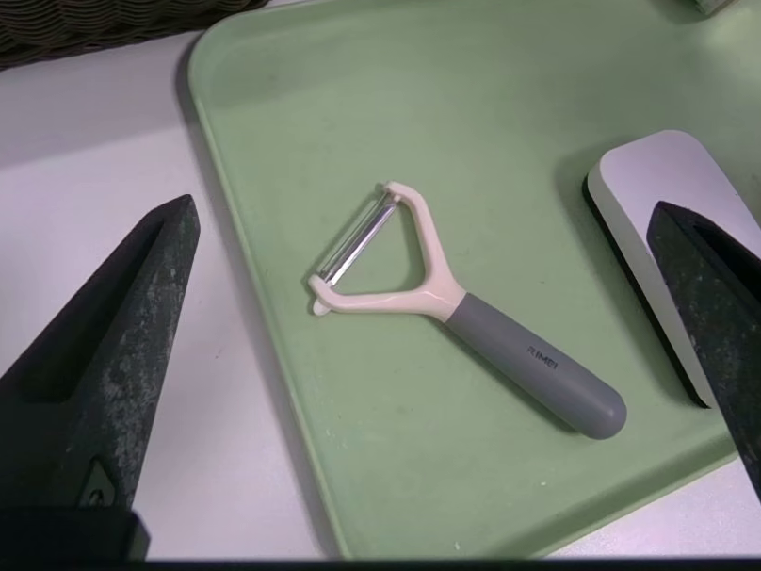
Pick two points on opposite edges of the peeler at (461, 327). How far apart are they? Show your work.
Real span ≈ 13.7 cm
Endpoints: (346, 236), (599, 438)
Apparent span = √((599 − 346)² + (438 − 236)²) = 324 px
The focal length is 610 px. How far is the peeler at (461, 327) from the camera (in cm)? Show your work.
Distance = focal length × real span / apparent span = 610 × 13.7 / 324 = 25.8 cm
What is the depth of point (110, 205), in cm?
26.4
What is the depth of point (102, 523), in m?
0.060
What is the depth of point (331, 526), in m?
0.231
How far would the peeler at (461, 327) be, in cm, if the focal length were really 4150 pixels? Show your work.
Distance = focal length × real span / apparent span = 4150 × 13.7 / 324 = 175.5 cm
